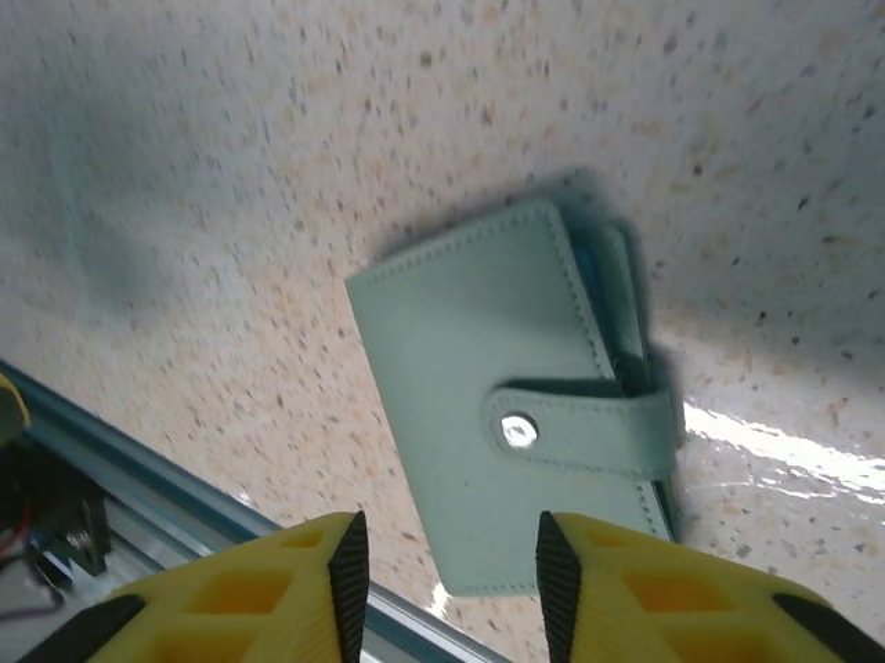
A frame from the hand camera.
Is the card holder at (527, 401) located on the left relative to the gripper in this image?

Nope

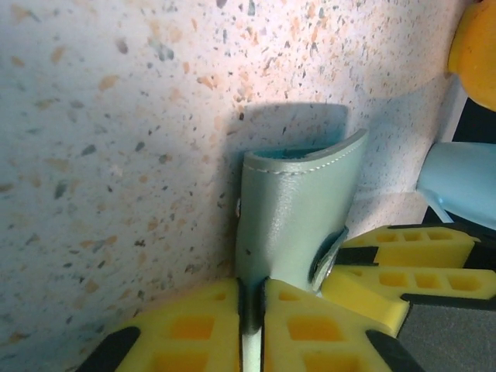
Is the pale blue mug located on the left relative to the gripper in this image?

Nope

